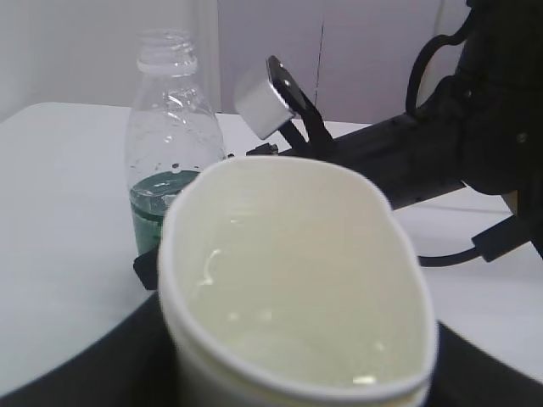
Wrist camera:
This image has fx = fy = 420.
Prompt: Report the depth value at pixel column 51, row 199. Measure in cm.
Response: 38.1 cm.

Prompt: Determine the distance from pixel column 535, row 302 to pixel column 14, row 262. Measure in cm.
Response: 37.4 cm.

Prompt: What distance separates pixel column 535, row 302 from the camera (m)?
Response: 0.293 m.

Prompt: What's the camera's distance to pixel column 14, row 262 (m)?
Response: 0.311 m.

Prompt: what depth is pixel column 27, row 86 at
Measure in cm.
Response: 56.5 cm.

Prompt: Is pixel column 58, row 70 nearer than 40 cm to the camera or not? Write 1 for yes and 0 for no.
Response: 0

